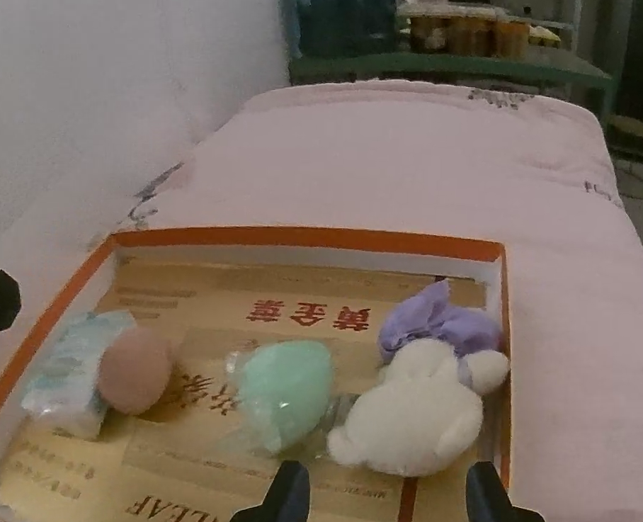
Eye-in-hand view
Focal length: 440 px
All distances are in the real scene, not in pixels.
straight-line distance pixel 627,206 to pixel 494,195 - 138.9 cm
estimated depth of pixel 494,195 - 36.3 cm
pixel 632,468 depth - 15.2 cm
pixel 57,477 compared to pixel 433,194, nearer - Pixel 57,477
pixel 206,272 observed depth - 31.3 cm
pixel 627,206 depth from viewpoint - 134.1 cm
Distance (pixel 206,272, pixel 122,221) - 18.1 cm
